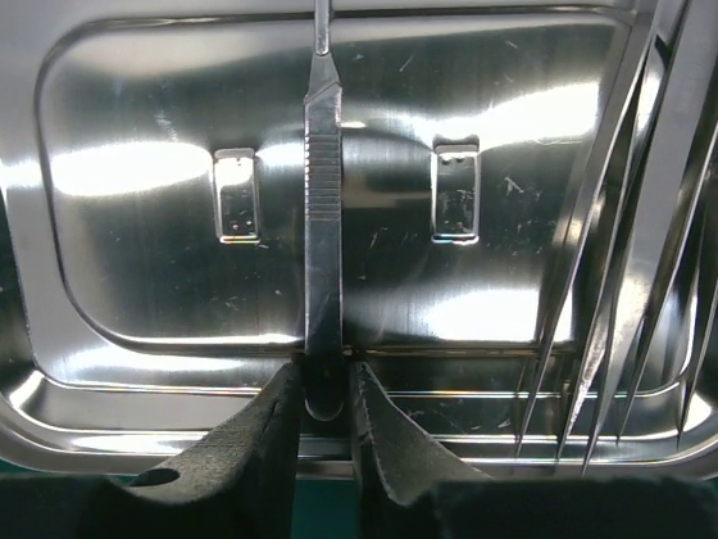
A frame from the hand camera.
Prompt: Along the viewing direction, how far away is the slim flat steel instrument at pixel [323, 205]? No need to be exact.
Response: approx. 13 centimetres

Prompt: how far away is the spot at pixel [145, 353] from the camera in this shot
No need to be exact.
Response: approx. 15 centimetres

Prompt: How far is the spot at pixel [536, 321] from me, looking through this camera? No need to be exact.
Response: approx. 14 centimetres

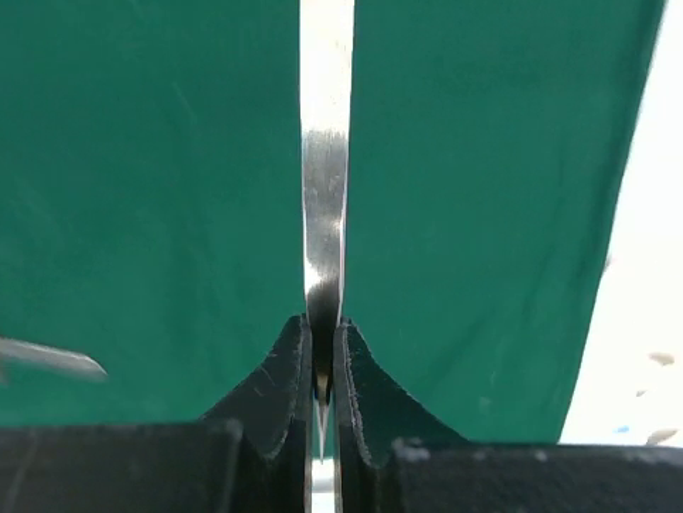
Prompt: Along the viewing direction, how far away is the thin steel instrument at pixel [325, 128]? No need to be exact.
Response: approx. 11 centimetres

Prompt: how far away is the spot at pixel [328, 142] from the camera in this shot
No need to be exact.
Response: approx. 11 centimetres

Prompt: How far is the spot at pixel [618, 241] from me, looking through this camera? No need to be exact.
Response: approx. 25 centimetres

